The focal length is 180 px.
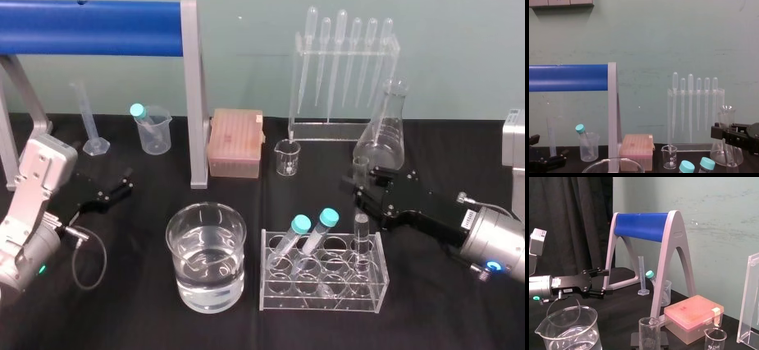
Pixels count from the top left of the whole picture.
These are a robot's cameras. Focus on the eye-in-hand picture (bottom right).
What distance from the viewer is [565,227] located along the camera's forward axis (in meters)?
1.112

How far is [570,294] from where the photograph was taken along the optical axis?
449mm

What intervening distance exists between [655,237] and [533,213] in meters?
0.976

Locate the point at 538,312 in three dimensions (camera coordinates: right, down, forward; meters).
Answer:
(-0.334, 0.156, 0.553)

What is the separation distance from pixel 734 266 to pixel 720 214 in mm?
210

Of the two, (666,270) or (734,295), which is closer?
(666,270)

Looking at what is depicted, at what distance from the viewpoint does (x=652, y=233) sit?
46.2cm

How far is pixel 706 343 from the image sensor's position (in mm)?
347

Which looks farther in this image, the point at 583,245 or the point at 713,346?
the point at 583,245

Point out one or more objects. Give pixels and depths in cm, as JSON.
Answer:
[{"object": "test tube", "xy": [649, 332], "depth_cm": 14.4}]

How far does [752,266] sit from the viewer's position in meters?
0.336

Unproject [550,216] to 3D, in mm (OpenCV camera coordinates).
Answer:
(-582, -290, 1118)

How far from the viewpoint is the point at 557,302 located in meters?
0.612

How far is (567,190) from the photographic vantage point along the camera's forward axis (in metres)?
1.023

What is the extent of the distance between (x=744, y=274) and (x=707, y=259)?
0.565 ft

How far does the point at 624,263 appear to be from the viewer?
1.526 metres

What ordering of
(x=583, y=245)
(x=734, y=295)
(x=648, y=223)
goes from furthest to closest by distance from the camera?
(x=583, y=245)
(x=734, y=295)
(x=648, y=223)

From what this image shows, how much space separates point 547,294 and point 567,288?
48 millimetres
